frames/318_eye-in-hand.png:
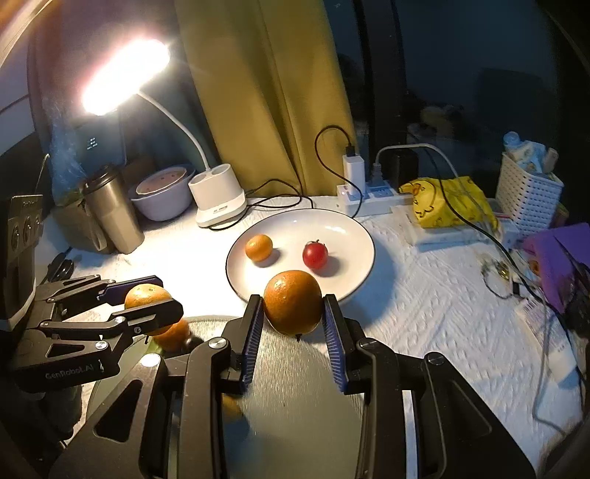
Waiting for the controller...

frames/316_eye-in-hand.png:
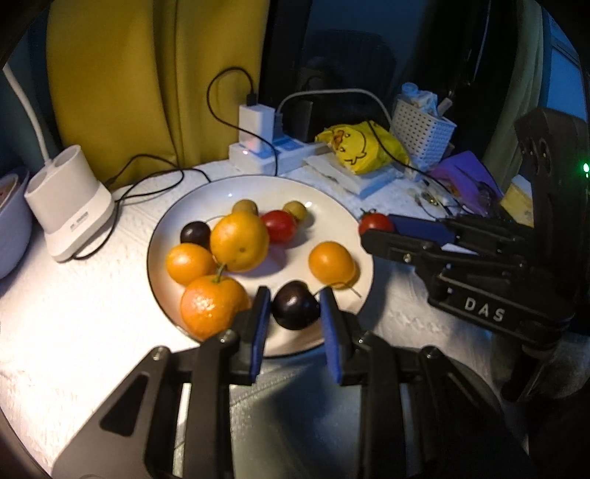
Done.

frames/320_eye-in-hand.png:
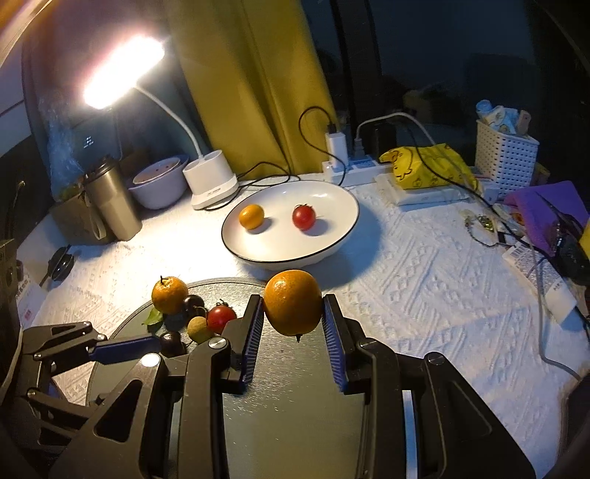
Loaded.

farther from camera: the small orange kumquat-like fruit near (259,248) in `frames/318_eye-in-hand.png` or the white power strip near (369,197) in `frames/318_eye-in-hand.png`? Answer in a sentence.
That would be the white power strip.
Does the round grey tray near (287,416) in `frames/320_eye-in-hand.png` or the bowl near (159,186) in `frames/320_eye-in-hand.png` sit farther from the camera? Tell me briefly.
Probably the bowl.
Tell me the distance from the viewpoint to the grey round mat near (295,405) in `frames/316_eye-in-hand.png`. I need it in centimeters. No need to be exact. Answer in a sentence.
It's roughly 11 cm from the lens.
